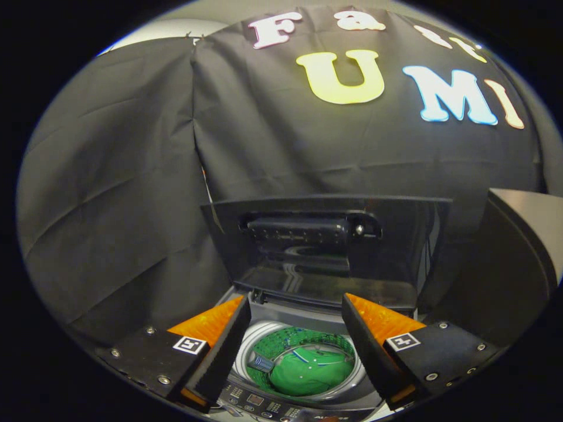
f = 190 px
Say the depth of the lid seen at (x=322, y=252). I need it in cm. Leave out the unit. 25.9
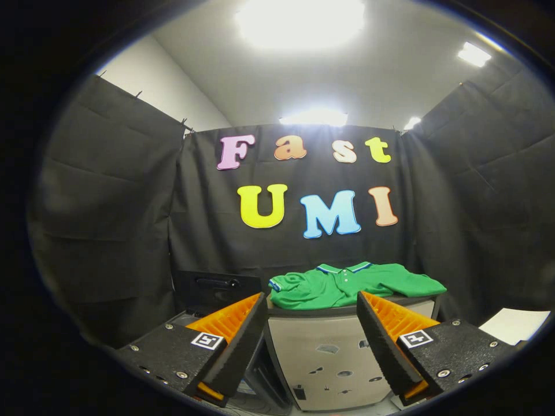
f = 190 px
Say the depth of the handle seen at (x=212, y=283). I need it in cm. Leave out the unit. 58.6
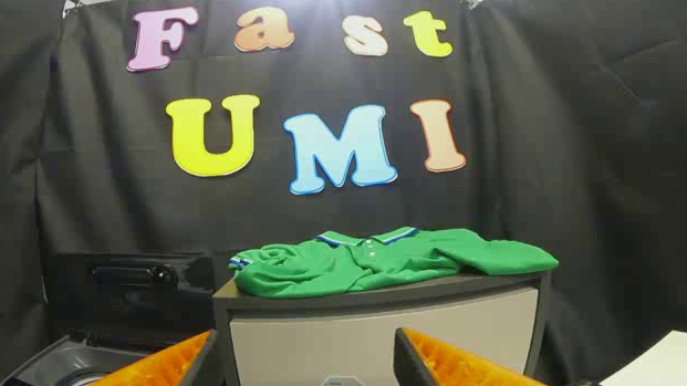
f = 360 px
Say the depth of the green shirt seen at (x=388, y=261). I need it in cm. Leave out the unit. 44.0
